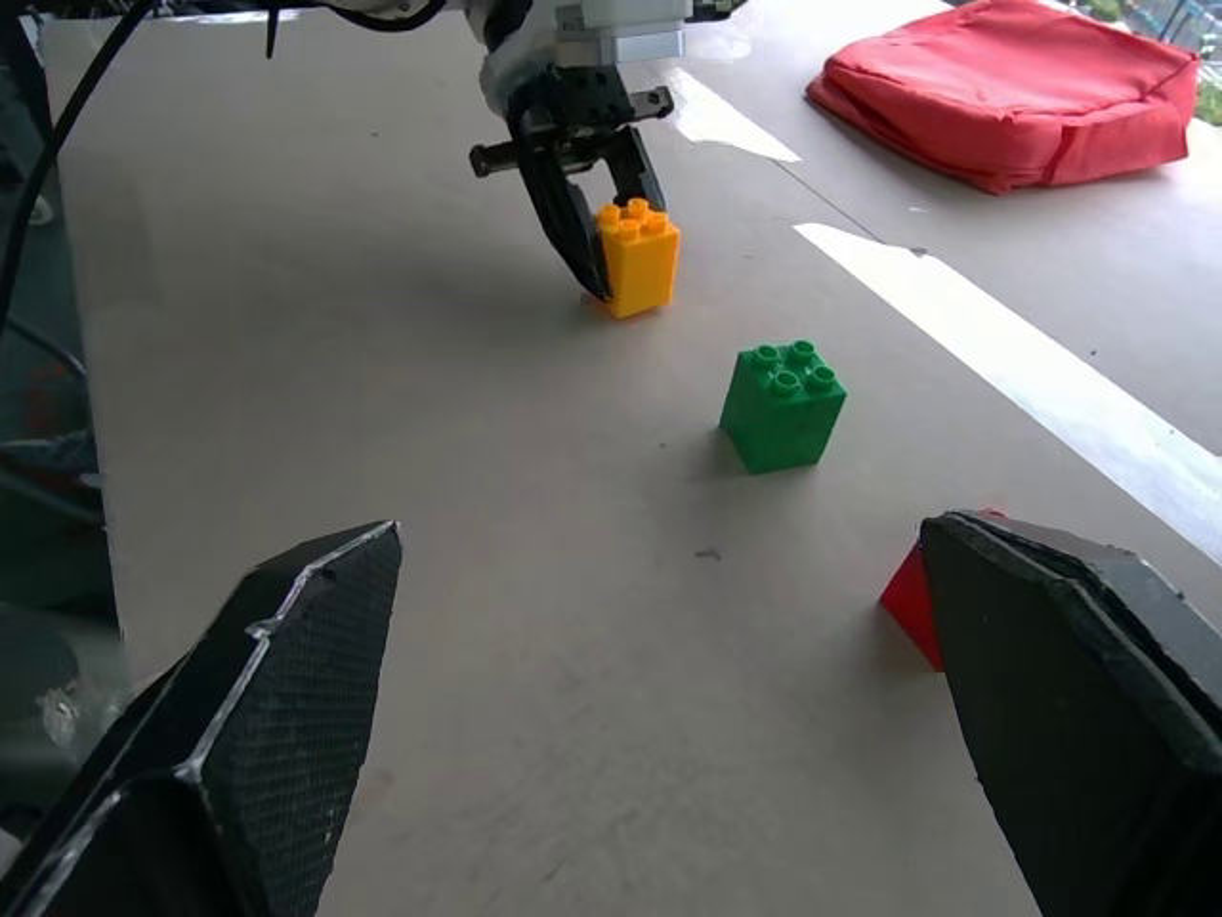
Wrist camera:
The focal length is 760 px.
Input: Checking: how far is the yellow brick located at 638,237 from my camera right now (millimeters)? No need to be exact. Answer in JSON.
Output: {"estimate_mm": 333}
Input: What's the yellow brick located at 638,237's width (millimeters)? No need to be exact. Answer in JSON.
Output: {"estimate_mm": 32}
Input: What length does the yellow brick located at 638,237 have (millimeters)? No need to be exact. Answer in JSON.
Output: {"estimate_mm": 50}
